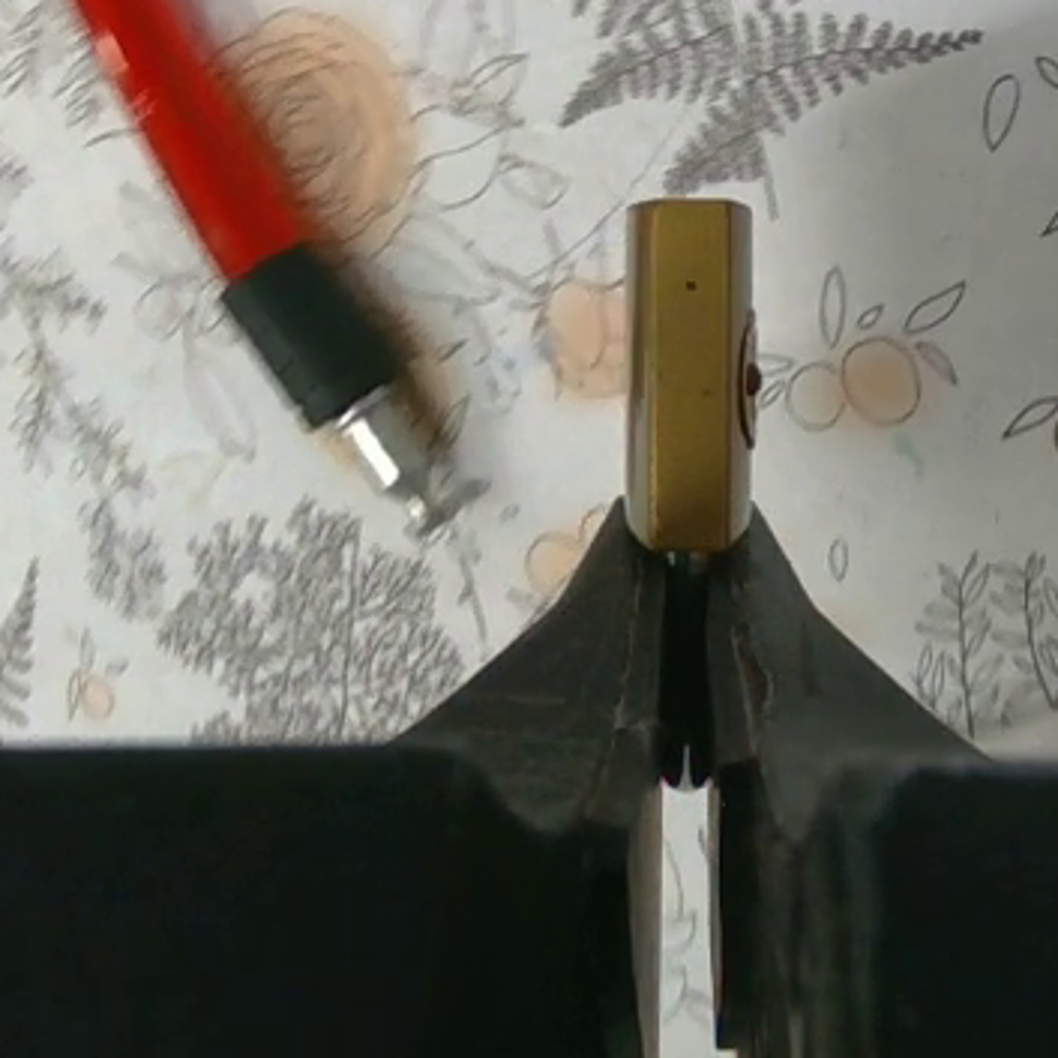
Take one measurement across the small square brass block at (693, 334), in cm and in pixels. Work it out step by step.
Real span: about 3.2 cm
Edge pixels: (691, 553), (695, 199)
Apparent span = sqrt((695 - 691)^2 + (553 - 199)^2) = 354 px
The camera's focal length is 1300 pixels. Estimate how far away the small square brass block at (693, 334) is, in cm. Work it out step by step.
Depth = focal length * real span / apparent span = 1300 * 3.2 / 354 = 11.8 cm
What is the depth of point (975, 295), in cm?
18.1
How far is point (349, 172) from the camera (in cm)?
20.4
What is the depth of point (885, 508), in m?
0.191
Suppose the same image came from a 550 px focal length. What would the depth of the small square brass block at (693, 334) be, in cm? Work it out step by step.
Depth = focal length * real span / apparent span = 550 * 3.2 / 354 = 5.0 cm
